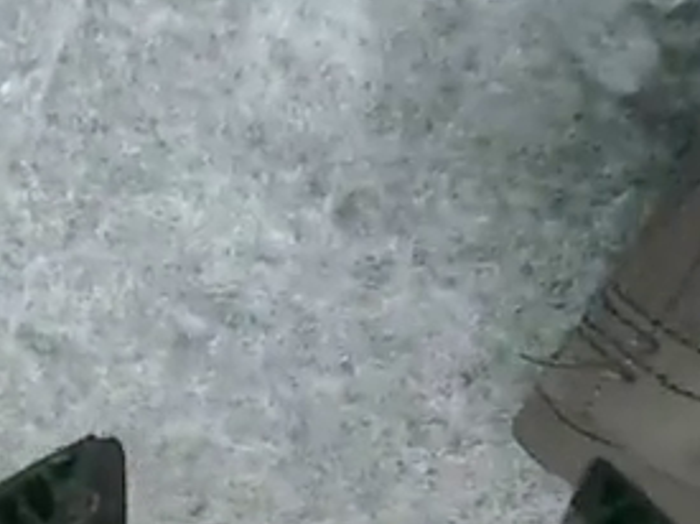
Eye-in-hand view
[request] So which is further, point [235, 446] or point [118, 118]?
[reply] point [235, 446]
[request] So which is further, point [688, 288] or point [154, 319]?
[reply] point [154, 319]
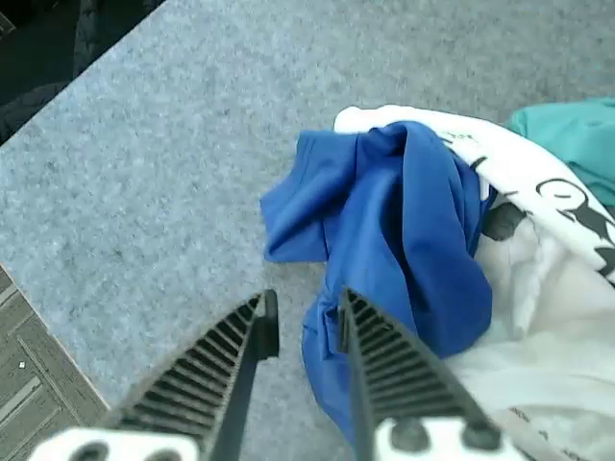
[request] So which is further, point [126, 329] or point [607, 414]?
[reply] point [126, 329]
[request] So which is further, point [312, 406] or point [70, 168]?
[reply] point [70, 168]
